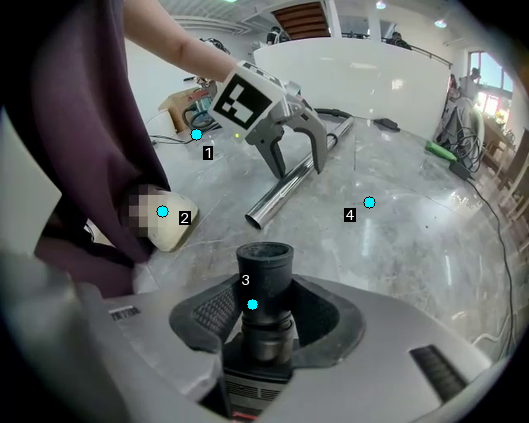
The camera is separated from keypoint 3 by 84 millimetres.
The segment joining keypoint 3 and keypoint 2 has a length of 203 millimetres.
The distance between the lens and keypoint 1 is 897 millimetres.
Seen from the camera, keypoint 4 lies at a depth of 193 millimetres.
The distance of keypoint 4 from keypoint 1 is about 1256 millimetres.
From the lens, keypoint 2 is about 176 millimetres away.
